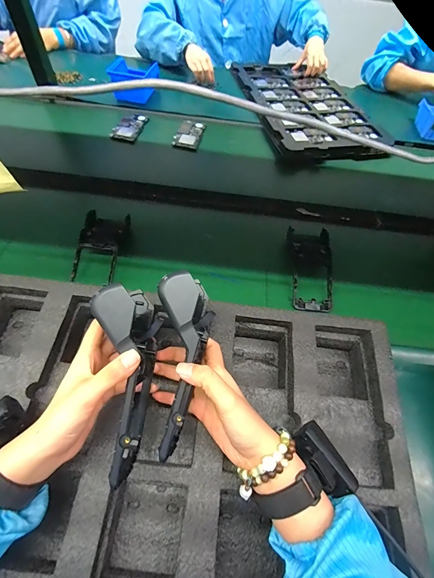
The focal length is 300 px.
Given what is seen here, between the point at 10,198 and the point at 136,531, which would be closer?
the point at 136,531

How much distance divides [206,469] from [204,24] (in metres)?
1.343

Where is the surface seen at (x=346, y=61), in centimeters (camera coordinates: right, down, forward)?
(89.3, -157.4, 205.9)

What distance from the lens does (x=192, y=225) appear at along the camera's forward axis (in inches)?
26.77

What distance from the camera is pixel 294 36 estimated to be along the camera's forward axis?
1.076 m

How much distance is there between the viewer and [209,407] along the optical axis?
331 mm

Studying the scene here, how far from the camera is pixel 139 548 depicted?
343mm

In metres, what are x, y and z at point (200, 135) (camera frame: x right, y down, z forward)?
(-0.045, -0.410, 0.798)

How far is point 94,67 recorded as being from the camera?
110.7cm

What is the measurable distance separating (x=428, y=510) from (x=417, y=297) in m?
0.357

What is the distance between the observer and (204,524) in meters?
0.306

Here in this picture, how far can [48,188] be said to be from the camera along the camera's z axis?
67.1cm

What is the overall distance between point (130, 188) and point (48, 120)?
46.6 cm

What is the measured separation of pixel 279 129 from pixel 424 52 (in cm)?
64.2

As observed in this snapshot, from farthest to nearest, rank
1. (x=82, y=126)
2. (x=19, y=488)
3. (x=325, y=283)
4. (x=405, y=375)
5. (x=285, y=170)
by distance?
1. (x=82, y=126)
2. (x=285, y=170)
3. (x=325, y=283)
4. (x=405, y=375)
5. (x=19, y=488)

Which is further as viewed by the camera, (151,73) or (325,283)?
(151,73)

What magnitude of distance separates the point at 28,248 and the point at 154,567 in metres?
0.533

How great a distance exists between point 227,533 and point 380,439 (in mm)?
221

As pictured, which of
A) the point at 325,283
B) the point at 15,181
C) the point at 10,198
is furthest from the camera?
the point at 10,198

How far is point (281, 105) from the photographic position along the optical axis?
0.904m

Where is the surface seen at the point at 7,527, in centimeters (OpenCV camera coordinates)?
(-17.5, 19.9, 24.9)

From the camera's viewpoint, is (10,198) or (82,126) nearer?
(10,198)

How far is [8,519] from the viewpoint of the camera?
0.255 m
